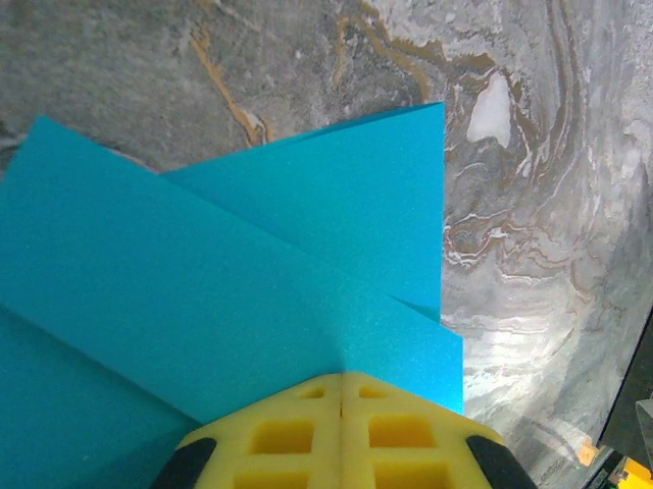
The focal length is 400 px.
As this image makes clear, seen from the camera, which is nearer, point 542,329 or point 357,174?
point 357,174

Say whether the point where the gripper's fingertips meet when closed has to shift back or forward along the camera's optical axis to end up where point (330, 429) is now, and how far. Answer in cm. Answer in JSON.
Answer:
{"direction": "back", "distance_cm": 2.7}

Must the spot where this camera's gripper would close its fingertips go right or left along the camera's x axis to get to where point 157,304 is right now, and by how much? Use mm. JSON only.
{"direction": "left", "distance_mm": 25}

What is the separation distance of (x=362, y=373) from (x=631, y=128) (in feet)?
0.570

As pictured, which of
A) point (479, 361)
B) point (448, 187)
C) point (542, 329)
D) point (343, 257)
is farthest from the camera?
point (542, 329)

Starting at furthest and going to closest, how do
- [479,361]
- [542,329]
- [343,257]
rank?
[542,329] > [479,361] > [343,257]

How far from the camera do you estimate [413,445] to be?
7.2cm

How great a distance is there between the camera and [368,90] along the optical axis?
0.245 feet

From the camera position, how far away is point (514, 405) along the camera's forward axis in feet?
0.592

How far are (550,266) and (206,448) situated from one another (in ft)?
0.484

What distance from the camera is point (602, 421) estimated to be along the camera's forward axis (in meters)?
0.341

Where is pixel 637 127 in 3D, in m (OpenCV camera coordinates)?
(0.140, -0.054, 0.181)

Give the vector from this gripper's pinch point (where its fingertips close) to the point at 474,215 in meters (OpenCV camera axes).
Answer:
(0.039, -0.043, 0.019)

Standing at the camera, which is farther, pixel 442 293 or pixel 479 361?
pixel 479 361

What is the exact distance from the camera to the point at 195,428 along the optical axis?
0.214ft

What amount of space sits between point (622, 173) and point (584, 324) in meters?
0.083

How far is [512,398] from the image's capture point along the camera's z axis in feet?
0.577

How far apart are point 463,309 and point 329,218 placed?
0.228 feet

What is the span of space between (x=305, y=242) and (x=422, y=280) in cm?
3.6

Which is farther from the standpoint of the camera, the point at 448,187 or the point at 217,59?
the point at 448,187

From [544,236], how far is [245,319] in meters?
0.125

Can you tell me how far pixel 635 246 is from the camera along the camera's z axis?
0.787ft

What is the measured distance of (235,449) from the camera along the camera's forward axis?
61 mm

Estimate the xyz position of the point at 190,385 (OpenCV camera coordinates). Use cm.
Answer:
(-2.1, 2.1, 6.1)

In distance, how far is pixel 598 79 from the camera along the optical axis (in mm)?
139

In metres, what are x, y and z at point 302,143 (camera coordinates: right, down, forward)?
(-0.005, -0.017, 0.066)

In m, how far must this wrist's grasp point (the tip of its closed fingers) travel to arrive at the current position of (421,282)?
0.033
